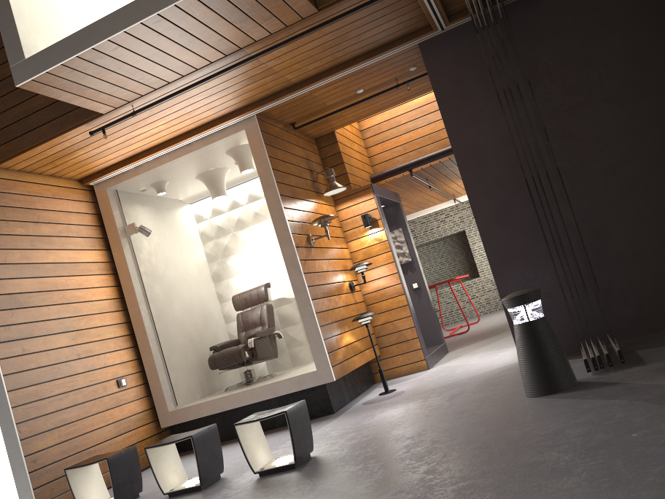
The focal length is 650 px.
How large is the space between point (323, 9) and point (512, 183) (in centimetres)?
222

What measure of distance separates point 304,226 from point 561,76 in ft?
9.16

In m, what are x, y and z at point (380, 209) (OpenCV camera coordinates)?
(0.57, -0.48, 7.75)

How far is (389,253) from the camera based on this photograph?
7.68m

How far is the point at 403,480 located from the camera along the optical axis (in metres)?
3.20

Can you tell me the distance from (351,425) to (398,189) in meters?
5.35

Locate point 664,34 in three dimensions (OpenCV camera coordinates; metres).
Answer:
(2.71, -1.75, 5.32)

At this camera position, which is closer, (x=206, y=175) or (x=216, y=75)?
(x=216, y=75)

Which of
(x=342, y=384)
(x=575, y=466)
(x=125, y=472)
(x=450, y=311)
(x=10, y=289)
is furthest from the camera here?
(x=450, y=311)

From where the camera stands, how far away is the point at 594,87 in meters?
5.49

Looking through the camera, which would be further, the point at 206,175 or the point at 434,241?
the point at 434,241

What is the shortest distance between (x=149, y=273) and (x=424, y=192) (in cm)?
546

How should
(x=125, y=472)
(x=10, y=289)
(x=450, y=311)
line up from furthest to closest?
1. (x=450, y=311)
2. (x=10, y=289)
3. (x=125, y=472)

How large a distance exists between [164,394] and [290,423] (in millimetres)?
2871

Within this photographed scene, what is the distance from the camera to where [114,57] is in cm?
458

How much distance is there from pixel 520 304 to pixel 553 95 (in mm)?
2246

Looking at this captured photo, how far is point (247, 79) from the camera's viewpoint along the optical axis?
5603 millimetres

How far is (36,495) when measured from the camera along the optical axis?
5.07 meters

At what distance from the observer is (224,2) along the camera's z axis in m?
4.29

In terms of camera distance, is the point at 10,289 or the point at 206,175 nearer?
the point at 10,289

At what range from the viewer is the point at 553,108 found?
560cm

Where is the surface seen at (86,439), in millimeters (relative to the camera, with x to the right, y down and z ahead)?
(-2210, 1706, 5745)

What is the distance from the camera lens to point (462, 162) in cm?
584
